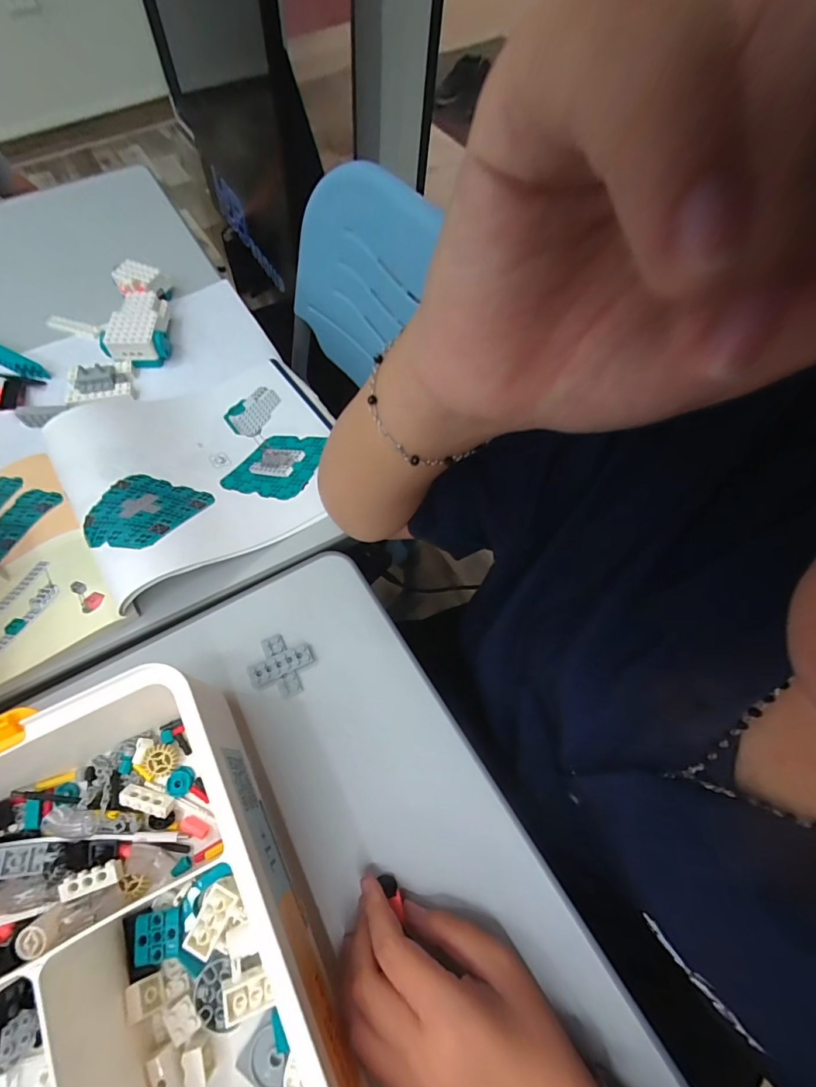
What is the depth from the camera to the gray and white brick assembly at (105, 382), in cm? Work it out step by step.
Edge pixels: (68, 385), (134, 378)
Real size parallel to the image plane ≈ 6.6 cm
Apparent size = √((134 - 68)² + (385 - 378)²) = 66 px
Focal length ≈ 410 px
Depth = focal length · real size / apparent size = 410 · 6.6 / 66 = 41.0 cm
